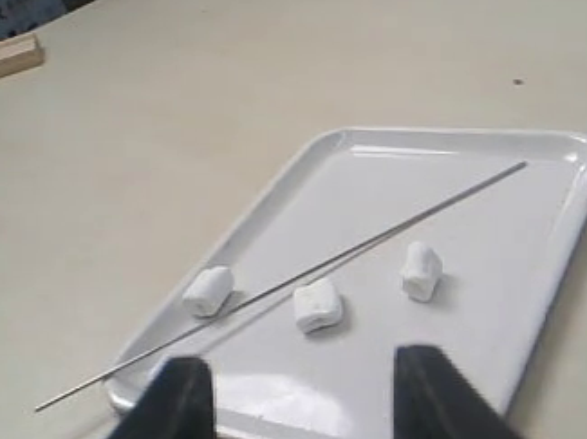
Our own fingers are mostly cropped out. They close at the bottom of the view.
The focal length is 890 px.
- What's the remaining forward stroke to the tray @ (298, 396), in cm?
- The along-axis distance from the fingertips to the tray @ (298, 396) works out to 24.0 centimetres.
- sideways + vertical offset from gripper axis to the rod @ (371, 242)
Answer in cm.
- The alignment correction needed for the rod @ (371, 242) in the end effector's frame is 4.5 centimetres to the right and 13.0 centimetres down.
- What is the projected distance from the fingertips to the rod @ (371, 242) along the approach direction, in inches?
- The remaining forward travel before the fingers are even with the rod @ (371, 242) is 13.5 inches.
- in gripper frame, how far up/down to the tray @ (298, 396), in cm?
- The up/down move of the end effector in its own frame that lines it up with the tray @ (298, 396) is 15.9 centimetres down.
